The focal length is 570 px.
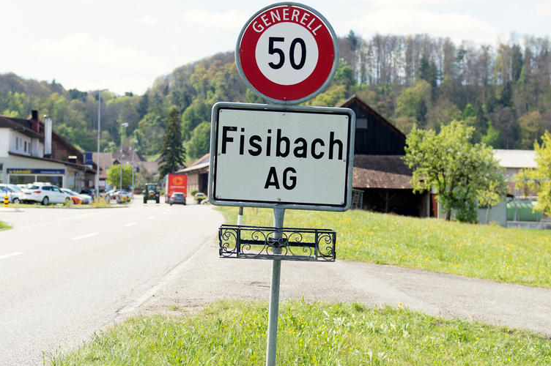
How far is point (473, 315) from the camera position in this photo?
7.51 meters

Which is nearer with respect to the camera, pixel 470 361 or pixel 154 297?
pixel 470 361

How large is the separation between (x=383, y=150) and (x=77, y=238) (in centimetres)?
3915

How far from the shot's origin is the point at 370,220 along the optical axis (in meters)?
24.6

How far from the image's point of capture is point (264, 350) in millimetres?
4623

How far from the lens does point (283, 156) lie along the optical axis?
367 cm

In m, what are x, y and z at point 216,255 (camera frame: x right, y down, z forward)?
(-1.35, 1.66, 12.93)

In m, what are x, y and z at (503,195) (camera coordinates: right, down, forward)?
(18.32, 0.99, 47.02)

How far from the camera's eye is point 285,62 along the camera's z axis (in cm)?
379

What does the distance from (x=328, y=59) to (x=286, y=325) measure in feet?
9.30

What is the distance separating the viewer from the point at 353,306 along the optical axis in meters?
7.18

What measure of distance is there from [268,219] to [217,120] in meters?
18.4

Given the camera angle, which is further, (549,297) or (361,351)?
(549,297)

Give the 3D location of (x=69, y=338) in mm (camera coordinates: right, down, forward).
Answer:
(-1948, 1476, 5288)

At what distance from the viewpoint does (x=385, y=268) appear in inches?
497

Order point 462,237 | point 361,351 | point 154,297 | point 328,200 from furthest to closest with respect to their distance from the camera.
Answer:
1. point 462,237
2. point 154,297
3. point 361,351
4. point 328,200

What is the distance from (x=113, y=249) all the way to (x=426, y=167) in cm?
3460

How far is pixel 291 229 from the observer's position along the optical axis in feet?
12.1

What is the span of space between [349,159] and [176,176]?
58.7 m

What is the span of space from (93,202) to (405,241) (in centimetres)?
4052

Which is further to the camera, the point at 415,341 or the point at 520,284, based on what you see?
the point at 520,284

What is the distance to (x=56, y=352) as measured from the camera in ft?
15.4

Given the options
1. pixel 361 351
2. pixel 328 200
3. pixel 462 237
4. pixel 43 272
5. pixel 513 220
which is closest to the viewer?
pixel 328 200
